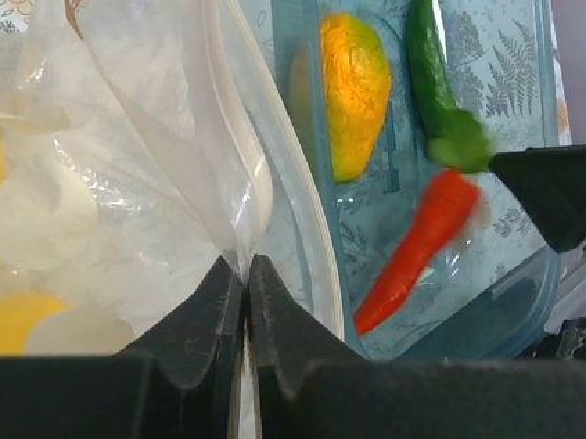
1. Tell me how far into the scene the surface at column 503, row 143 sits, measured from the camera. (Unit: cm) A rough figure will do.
around 55 cm
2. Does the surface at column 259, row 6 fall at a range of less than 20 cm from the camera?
no
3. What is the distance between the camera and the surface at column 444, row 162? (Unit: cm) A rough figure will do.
around 44 cm
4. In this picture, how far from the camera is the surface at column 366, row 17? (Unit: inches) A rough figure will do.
around 17 in
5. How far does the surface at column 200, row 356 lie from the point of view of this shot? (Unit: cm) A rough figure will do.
around 8 cm
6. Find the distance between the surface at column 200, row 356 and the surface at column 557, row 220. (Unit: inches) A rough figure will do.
around 12 in
